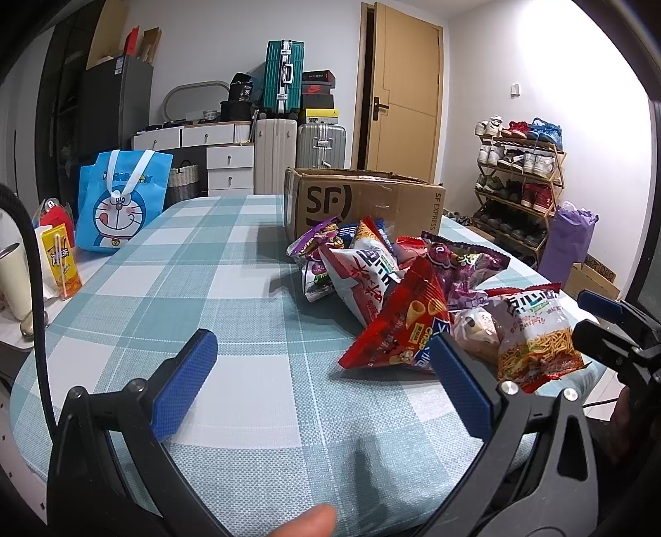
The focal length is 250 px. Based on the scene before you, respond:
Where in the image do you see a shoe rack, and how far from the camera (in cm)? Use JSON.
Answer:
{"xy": [517, 182], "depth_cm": 164.8}

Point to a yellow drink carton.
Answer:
(60, 260)

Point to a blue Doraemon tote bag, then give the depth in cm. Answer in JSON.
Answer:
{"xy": [120, 198], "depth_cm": 51.1}

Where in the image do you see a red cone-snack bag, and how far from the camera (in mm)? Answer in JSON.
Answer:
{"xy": [397, 331], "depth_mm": 171}

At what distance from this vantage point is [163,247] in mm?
385

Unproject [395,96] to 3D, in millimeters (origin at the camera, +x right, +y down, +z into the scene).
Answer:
(763, -1713, 2188)

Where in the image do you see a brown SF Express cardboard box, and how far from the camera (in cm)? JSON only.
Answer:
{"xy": [364, 203], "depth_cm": 34.1}

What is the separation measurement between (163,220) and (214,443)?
542 millimetres

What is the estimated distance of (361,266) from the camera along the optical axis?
22.4 centimetres

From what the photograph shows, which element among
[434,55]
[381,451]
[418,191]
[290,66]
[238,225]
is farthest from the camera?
[434,55]

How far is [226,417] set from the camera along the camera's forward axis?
139 mm

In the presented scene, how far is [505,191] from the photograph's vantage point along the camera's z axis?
1741 mm

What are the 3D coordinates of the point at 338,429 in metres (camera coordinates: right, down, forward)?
(0.011, 0.113, 0.140)

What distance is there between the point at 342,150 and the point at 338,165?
14.2 centimetres

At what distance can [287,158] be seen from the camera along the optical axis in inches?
81.48

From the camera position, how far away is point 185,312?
23.9 cm

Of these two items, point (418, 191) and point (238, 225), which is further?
point (238, 225)

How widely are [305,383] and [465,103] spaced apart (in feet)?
9.936

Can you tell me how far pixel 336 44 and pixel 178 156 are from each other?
6.496ft

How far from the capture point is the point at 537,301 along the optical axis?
0.500 feet

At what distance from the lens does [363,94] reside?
2.193 metres

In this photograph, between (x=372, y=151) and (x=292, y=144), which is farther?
(x=372, y=151)
